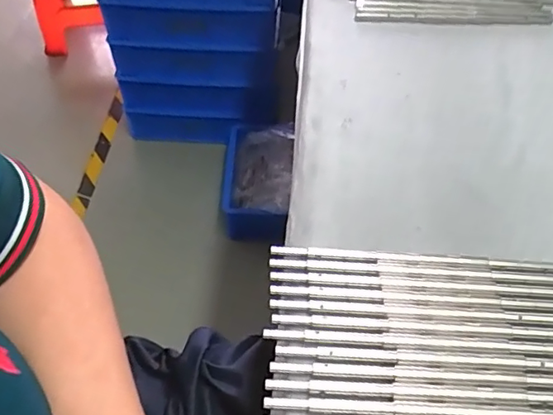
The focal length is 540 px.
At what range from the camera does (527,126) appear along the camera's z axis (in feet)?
1.490

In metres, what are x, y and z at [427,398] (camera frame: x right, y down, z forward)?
(0.082, 0.103, 0.288)

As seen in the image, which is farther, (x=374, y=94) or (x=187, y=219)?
(x=187, y=219)

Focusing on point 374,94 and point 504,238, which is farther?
point 374,94

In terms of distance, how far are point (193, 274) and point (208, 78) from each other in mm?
486

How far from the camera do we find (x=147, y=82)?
133.5cm

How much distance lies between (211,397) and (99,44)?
6.089ft

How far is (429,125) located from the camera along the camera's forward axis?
17.77 inches

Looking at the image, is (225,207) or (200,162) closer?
(225,207)

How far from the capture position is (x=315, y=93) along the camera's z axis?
1.564 ft

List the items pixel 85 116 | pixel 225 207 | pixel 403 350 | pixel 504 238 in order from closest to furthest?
1. pixel 403 350
2. pixel 504 238
3. pixel 225 207
4. pixel 85 116

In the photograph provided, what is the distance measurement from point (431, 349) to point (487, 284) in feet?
0.206

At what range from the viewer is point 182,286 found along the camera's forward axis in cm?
136.5

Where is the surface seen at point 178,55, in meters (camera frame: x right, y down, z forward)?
(-0.231, -0.360, 1.281)

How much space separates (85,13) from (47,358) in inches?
62.04

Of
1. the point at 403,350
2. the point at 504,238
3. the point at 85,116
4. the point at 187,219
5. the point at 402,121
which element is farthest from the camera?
the point at 85,116

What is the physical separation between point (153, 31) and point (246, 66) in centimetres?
22.9

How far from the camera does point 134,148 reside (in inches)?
58.96

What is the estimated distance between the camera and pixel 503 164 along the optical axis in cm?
42.1

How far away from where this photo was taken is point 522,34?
0.556m

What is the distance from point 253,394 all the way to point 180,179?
1.078 metres

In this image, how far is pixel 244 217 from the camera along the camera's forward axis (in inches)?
47.95

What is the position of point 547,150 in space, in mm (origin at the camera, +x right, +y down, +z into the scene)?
(221, -47, 431)
